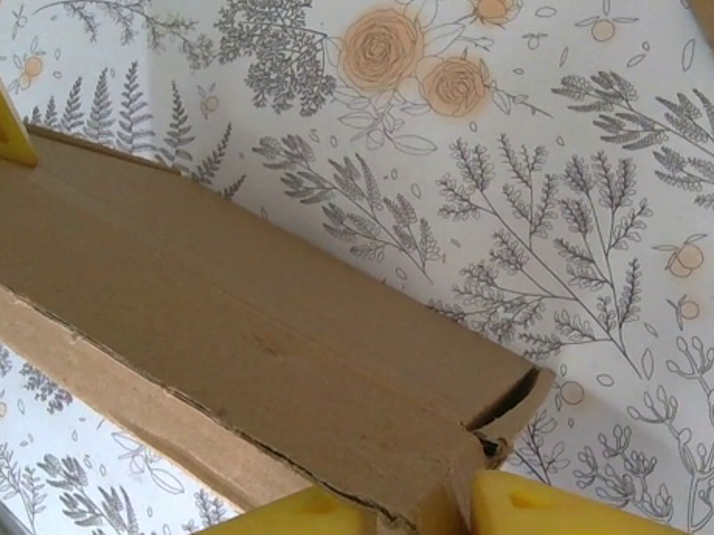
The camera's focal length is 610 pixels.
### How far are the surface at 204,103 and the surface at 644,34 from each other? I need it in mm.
209 millimeters.

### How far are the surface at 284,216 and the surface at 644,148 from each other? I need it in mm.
161 millimeters.

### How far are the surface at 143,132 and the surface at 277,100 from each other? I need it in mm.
79 millimeters.

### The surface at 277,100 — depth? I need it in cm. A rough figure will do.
30 centimeters.

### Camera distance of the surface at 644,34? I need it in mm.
234 millimeters.

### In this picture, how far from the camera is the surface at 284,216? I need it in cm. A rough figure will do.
29 centimeters.

